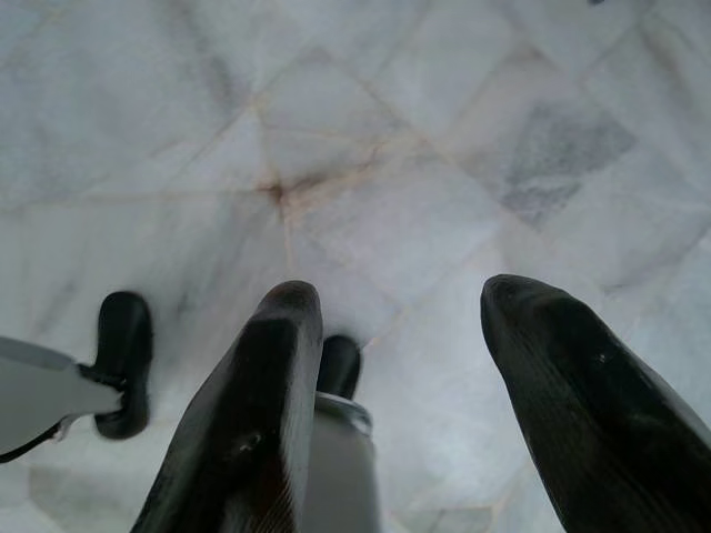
1. Give me the depth of the spot at pixel (407, 353).
a) 68.1 cm
b) 24.3 cm
c) 40.7 cm
a
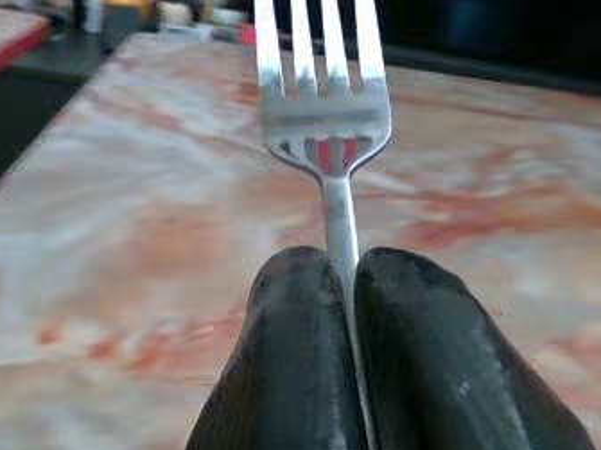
2. Give me the depth of the spot at pixel (470, 92).
a) 82.0 cm
b) 305.9 cm
c) 158.4 cm
a
